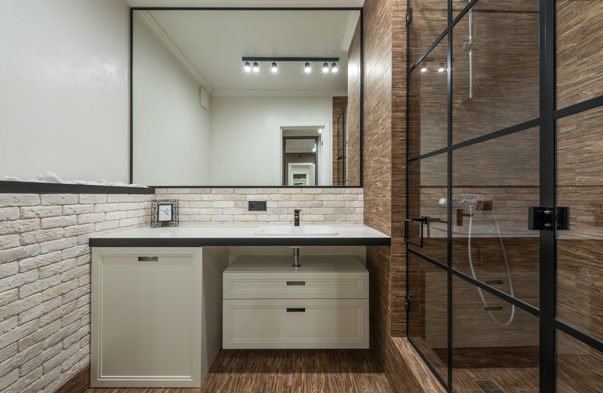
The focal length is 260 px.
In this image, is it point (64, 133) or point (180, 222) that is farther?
point (180, 222)

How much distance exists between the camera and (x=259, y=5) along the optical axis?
2.00m

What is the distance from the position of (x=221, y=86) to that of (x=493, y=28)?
1.84m

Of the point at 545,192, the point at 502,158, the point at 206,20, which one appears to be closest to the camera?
the point at 545,192

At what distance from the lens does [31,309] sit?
1.13 m

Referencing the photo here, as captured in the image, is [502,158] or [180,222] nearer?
[502,158]

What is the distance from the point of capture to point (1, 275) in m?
1.02

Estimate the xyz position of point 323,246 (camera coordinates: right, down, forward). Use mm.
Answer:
(149, 344, 1792)

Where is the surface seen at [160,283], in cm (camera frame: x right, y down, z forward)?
(-77, 47, 142)

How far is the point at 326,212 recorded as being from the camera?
2100mm

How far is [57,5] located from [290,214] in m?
1.84

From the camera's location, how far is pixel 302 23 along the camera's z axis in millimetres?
2020

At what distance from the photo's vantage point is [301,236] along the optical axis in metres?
1.45

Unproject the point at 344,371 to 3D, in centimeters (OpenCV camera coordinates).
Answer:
(26, 106, 157)

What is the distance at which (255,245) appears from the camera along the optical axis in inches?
55.9

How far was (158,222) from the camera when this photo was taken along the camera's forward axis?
2.00m

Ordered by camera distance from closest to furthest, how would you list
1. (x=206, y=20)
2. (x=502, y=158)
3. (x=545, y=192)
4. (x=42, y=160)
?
(x=545, y=192), (x=502, y=158), (x=42, y=160), (x=206, y=20)

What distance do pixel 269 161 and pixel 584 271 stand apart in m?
1.83

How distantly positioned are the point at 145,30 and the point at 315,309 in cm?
248

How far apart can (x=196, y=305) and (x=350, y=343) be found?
0.92 m

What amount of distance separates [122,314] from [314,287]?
107cm

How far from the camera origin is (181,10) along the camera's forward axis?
2.04 m

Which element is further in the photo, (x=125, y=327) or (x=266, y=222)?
(x=266, y=222)
